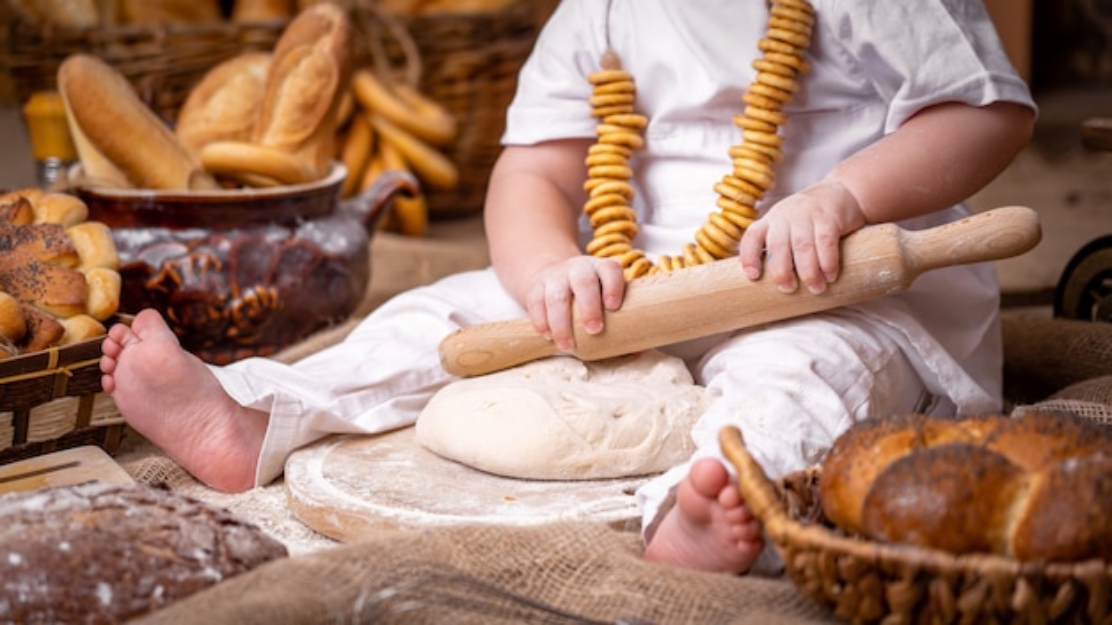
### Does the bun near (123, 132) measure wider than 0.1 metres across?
No.

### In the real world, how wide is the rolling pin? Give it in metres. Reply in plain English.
About 0.04 metres.

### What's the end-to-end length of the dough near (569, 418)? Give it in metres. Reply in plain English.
around 0.18 metres

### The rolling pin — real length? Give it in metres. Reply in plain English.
Approximately 0.39 metres.

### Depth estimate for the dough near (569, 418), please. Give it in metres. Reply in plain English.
Its depth is about 1.28 metres.

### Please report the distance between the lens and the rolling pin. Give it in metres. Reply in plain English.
1.29 metres or so.

